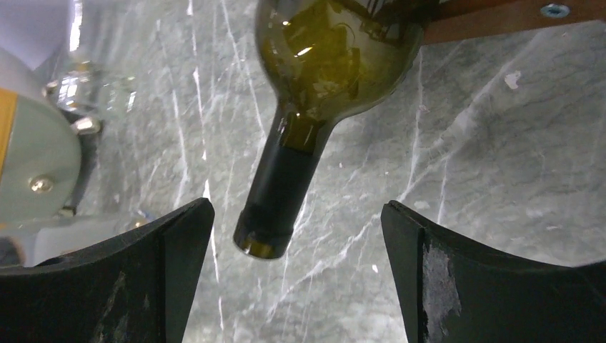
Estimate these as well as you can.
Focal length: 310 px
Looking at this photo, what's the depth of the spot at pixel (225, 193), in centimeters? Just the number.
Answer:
29.1
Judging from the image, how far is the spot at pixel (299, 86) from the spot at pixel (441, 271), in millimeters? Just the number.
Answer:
88
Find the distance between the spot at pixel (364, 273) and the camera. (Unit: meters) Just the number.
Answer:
0.215
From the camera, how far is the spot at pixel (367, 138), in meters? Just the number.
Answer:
0.215
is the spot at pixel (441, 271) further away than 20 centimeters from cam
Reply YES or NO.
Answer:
NO
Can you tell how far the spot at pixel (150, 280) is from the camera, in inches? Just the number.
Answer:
3.6
